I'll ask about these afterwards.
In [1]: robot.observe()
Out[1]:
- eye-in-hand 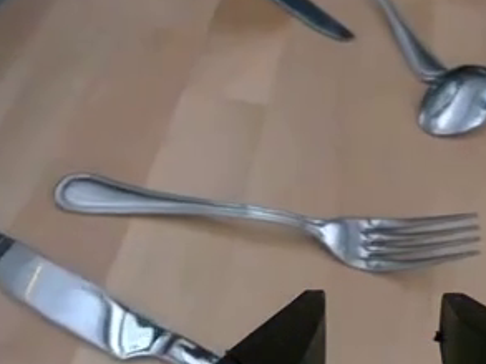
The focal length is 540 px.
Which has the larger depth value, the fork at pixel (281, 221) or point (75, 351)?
The fork at pixel (281, 221)
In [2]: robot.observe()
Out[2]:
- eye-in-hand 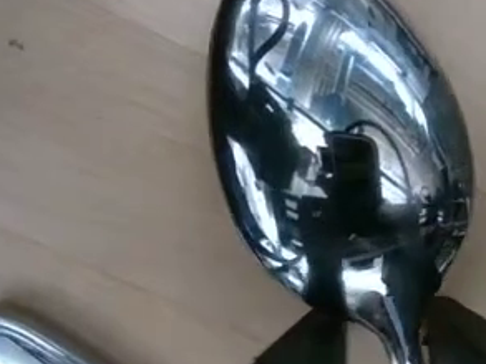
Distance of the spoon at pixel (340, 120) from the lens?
About 85 mm
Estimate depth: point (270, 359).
About 74 mm
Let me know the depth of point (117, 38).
About 98 mm
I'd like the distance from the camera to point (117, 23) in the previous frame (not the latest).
About 341 mm
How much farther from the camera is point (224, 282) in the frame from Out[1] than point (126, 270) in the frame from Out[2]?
125 mm
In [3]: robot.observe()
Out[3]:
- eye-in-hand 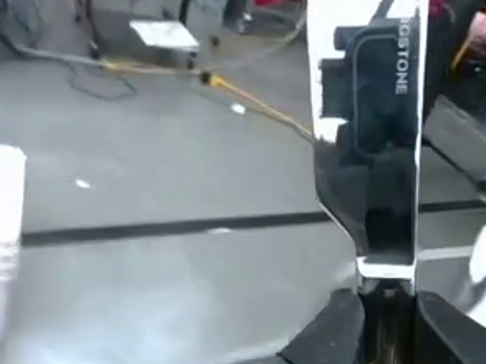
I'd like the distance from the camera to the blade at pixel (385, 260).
About 95 mm
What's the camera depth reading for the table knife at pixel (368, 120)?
About 92 mm
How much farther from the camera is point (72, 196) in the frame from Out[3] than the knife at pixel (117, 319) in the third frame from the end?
1722 mm
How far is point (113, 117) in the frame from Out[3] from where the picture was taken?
About 2488 mm
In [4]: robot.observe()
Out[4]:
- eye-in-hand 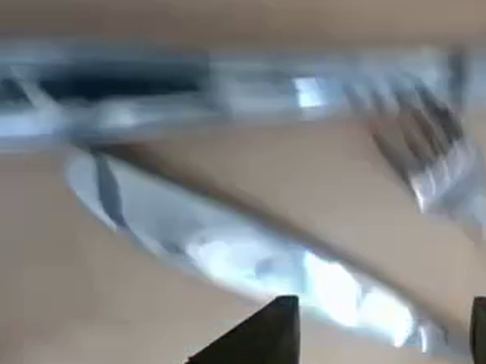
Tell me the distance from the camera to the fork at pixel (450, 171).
About 142 mm
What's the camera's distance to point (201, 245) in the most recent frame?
About 139 mm
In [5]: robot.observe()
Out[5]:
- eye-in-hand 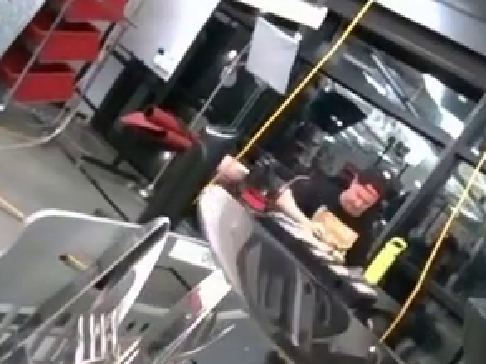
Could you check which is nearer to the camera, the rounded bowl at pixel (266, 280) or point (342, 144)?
The rounded bowl at pixel (266, 280)
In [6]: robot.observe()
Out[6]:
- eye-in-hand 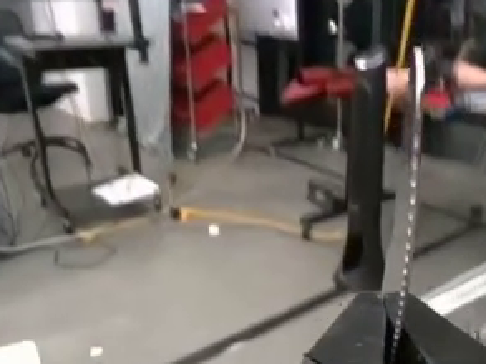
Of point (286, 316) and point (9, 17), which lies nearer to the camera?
Point (286, 316)
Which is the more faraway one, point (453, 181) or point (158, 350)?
Point (453, 181)
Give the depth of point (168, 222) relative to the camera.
About 3123 mm
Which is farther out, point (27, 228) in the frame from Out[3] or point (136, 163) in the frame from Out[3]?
Point (136, 163) in the frame from Out[3]
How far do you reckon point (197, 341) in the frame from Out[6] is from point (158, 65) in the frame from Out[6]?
About 2414 mm
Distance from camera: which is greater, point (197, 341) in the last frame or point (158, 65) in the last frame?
Point (158, 65) in the last frame
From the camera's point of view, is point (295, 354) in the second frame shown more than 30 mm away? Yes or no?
Yes
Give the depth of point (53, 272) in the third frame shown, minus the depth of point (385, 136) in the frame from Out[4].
1489 mm
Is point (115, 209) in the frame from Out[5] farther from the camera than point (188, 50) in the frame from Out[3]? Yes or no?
Yes
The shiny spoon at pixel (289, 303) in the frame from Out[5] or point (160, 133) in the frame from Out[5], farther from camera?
Point (160, 133) in the frame from Out[5]
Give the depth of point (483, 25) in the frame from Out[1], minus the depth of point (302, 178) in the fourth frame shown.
217 mm
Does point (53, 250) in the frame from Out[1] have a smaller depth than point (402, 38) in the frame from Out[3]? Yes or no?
No
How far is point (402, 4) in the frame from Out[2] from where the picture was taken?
About 90 mm
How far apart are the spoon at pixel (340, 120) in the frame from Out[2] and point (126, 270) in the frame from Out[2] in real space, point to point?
About 53 mm
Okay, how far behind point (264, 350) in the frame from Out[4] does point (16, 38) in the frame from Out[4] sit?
About 30 mm
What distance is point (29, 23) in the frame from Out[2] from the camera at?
About 99 mm
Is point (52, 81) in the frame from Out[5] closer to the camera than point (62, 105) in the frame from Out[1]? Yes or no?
No
